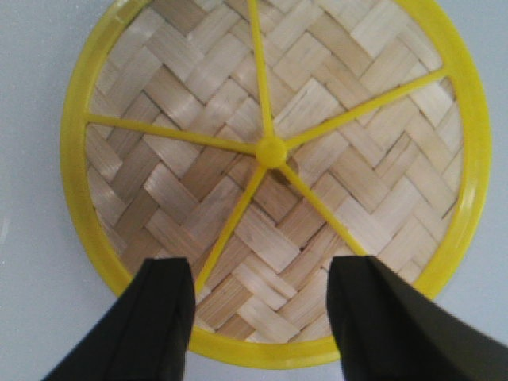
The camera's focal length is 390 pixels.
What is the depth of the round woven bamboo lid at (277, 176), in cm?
19.6
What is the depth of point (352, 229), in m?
0.18
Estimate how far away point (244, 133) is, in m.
0.18
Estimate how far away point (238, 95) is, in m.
0.18
